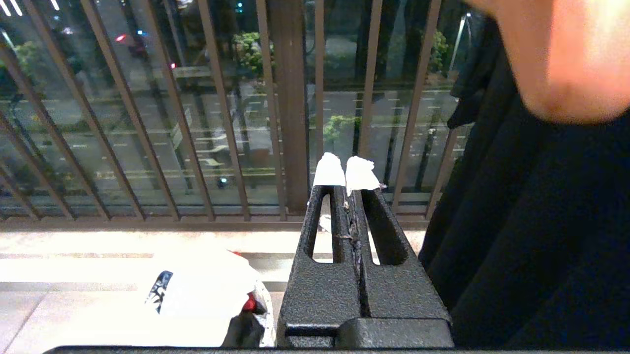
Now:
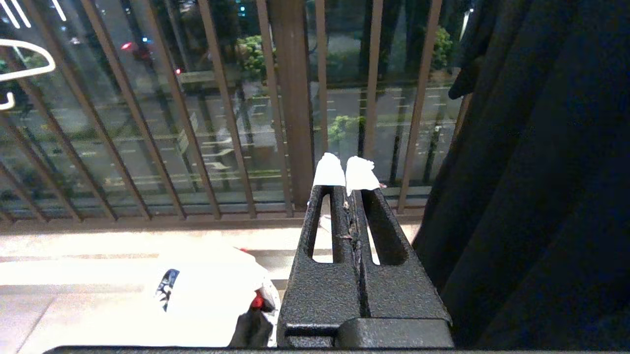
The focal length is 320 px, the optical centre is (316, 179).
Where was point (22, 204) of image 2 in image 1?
[14, 201]
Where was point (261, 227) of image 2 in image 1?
[255, 226]
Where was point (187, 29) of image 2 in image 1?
[184, 23]
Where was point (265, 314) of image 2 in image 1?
[256, 317]
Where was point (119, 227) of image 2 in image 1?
[112, 226]
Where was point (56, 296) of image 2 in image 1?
[46, 294]
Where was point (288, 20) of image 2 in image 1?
[286, 18]
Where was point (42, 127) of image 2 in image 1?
[32, 118]
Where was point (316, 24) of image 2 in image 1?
[314, 22]
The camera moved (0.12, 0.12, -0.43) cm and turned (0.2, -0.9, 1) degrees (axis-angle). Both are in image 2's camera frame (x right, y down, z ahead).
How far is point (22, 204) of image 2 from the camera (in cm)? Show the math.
Match in image 1: (14, 201)
Lens distortion: small
With the camera's turn undone = (14, 201) rotated by (-0.2, 0.9, -1) degrees = (24, 207)
Disparity in y = 207 - 204 = 3 px, too small to triangulate
Depth by eye ≈ 116.4 cm
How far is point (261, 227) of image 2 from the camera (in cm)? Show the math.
Match in image 1: (255, 226)
Lens distortion: small
With the camera's turn undone = (255, 226) rotated by (-0.2, 0.9, -1) degrees = (261, 228)
Disparity in y = 228 - 227 = 1 px, too small to triangulate
Depth by eye ≈ 117.6 cm
